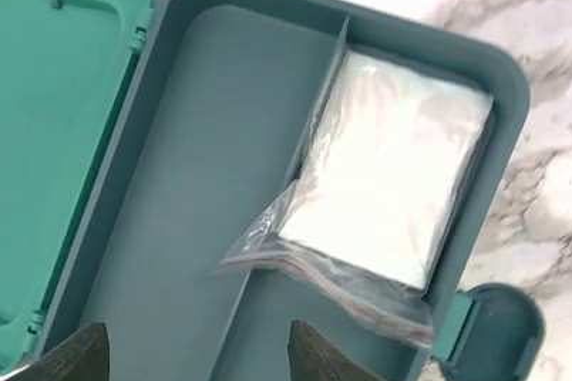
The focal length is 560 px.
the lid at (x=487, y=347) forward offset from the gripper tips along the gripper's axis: 4 centimetres
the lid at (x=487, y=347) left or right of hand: right
